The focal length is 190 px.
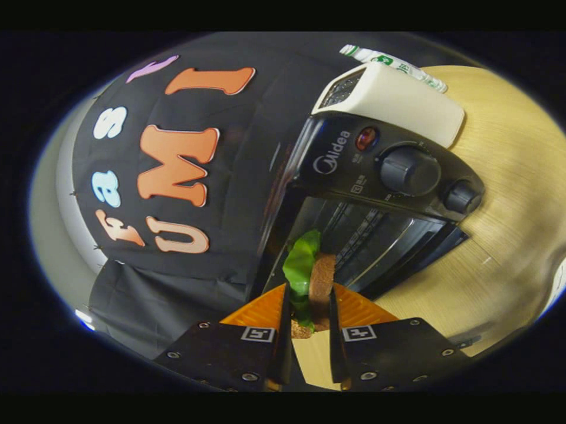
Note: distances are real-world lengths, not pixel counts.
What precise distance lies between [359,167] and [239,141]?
0.53 m

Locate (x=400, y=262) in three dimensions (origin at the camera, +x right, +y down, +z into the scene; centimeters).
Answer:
(14.1, 7.1, 19.6)

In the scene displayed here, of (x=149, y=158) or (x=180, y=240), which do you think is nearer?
(x=149, y=158)

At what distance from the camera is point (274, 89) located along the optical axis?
1.498 feet

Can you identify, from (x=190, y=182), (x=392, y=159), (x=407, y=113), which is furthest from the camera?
(x=190, y=182)

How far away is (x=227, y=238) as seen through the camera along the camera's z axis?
80.6 cm

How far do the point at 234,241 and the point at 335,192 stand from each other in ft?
2.52

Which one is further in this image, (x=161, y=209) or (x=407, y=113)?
(x=161, y=209)

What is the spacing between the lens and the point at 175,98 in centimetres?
43.4

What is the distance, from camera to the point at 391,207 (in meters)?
0.12

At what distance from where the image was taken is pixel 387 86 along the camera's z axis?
0.12m

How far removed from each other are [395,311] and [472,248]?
0.15 meters

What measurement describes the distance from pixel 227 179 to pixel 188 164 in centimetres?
15.0

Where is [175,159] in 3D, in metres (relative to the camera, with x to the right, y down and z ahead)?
(-0.364, -0.203, 0.557)

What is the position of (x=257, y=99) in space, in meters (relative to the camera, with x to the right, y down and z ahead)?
(-0.087, -0.377, 0.472)

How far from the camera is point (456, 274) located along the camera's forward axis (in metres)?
0.13

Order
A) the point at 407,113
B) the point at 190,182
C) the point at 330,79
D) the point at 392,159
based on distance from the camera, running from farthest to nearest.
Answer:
1. the point at 190,182
2. the point at 330,79
3. the point at 407,113
4. the point at 392,159

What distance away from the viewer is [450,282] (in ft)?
0.44

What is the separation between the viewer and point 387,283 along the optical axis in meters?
0.22

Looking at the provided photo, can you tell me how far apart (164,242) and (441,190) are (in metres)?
0.99

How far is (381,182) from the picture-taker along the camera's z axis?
11.1cm

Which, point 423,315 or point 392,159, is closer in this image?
point 392,159

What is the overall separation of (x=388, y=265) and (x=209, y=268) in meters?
0.95
